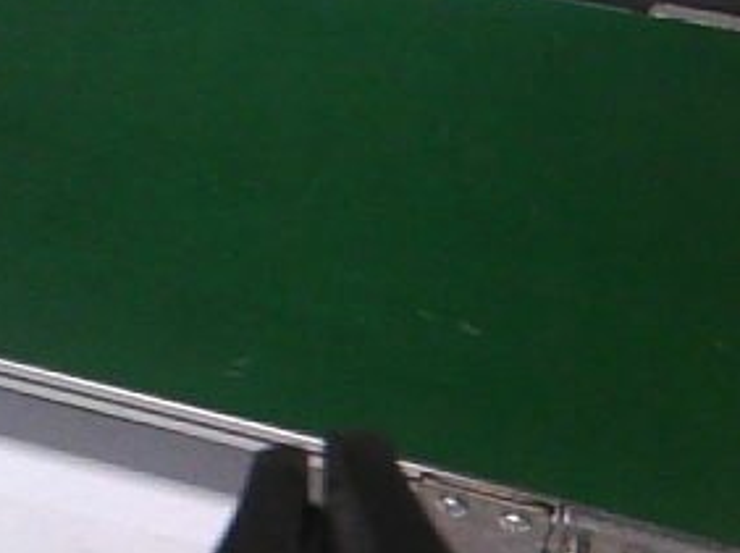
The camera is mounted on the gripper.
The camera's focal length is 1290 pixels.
Q1. Let me know whether the point at (208, 334) is farther from the camera than 170 mm. (yes/no)
A1. yes

Q2. How far back from the lens is the point at (505, 302)? Roughly is fine.
A2. Roughly 338 mm from the viewpoint.

Q3. Please determine how far apart the point at (429, 245) and the point at (421, 74) are. Roughly is fine.
A3. It comes to 54 mm.

Q4. Please report the distance between the lens and the point at (61, 87). Roughly is fine.
A4. It's about 367 mm away.

Q5. Estimate how far the point at (61, 87) lies from the point at (208, 334) in the physical scene. Roughly is fine.
A5. Just about 90 mm.

Q6. Check: the point at (421, 74) nearer than 700 mm to camera? (yes/no)
A6. yes

Q7. How far does the camera sit from the point at (339, 271)? Roughly is fine.
A7. Maybe 342 mm.

Q8. Need depth of the point at (205, 268) from the camera. Roughly is fine.
A8. I'd say 342 mm.

